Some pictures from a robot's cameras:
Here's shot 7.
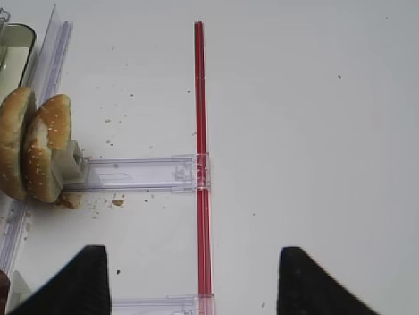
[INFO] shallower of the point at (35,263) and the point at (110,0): the point at (35,263)
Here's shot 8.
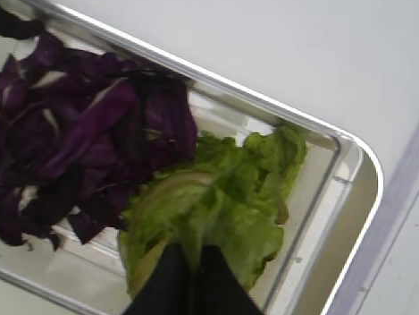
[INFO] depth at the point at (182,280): 3.8 inches
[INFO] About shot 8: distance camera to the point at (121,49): 9.5 inches
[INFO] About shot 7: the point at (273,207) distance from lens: 15.3 inches
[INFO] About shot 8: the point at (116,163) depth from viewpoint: 9.3 inches
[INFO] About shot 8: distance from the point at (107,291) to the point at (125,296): 0.4 inches
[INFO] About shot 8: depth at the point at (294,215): 10.3 inches
